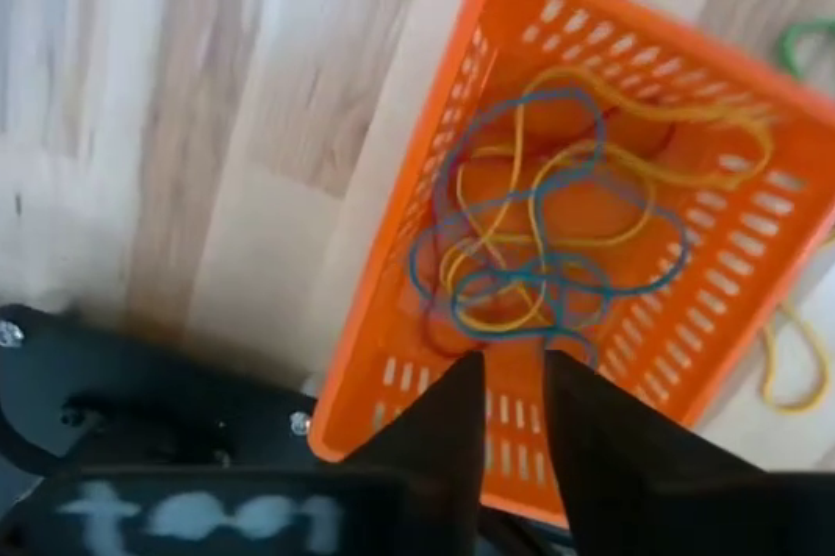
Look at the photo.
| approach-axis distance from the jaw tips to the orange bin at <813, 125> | 4.4 cm |
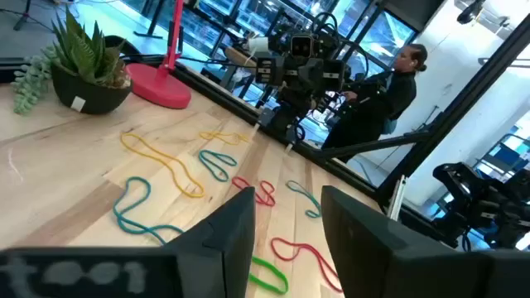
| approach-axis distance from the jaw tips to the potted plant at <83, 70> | 25.8 cm |
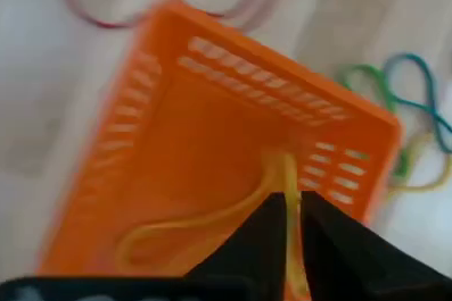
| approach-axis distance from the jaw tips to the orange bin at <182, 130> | 7.6 cm |
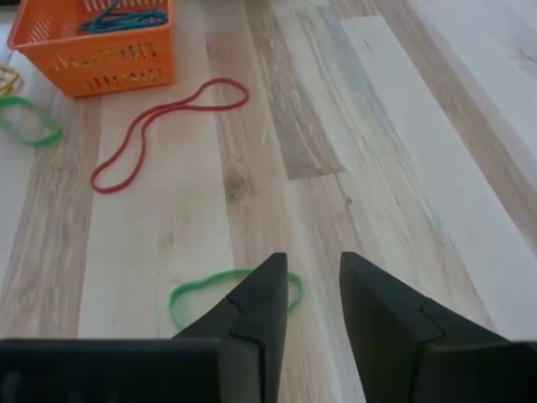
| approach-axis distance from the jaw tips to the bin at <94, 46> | 17.8 cm |
